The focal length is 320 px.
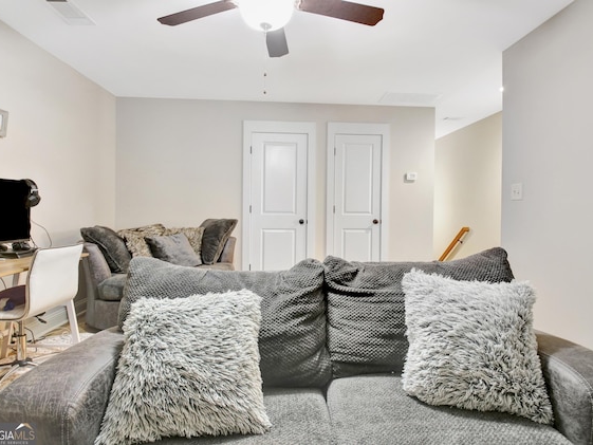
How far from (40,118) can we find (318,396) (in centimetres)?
319

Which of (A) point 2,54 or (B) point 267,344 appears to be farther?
(A) point 2,54

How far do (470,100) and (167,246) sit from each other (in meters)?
3.88

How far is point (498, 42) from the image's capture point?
2548 mm

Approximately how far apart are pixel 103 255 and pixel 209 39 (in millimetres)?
2063

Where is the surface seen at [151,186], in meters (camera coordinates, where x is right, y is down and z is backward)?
(-1.80, -0.45, -4.07)

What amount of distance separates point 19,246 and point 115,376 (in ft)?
6.79

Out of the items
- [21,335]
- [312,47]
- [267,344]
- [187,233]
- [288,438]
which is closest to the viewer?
[288,438]

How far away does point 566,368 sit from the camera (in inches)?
37.2

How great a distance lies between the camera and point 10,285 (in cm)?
255

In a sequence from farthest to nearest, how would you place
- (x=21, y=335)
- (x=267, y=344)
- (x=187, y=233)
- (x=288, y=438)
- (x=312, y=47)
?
(x=187, y=233) → (x=312, y=47) → (x=21, y=335) → (x=267, y=344) → (x=288, y=438)

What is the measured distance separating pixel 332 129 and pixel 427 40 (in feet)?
5.61

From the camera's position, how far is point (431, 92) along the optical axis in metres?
3.61

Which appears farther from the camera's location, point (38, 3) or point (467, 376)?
point (38, 3)

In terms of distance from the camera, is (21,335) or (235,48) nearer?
(21,335)

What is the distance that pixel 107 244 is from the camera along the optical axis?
9.60ft

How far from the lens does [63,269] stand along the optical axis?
2.09 metres

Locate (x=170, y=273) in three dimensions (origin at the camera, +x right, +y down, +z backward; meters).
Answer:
(-0.47, 0.19, -1.23)

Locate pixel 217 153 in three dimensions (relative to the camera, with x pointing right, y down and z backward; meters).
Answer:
(-0.99, -0.87, -4.10)

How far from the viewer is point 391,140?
4157mm

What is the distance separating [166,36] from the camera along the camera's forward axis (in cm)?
255

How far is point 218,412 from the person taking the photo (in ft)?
2.98

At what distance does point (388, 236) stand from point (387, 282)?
2.98 meters
